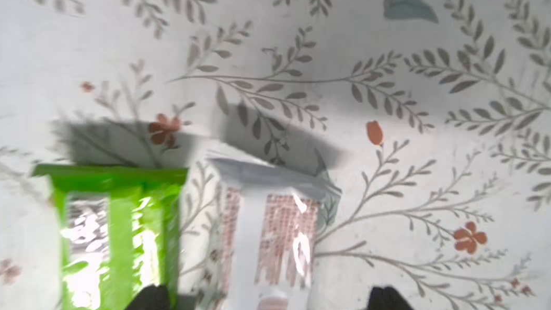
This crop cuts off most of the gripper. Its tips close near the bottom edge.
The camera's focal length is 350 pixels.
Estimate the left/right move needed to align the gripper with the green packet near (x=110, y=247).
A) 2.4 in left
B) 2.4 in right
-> A
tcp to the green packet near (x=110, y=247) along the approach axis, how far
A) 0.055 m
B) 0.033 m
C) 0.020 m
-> B
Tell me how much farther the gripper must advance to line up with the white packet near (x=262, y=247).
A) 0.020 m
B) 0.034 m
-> B
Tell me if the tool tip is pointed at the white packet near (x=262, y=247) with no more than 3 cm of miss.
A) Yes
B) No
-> A
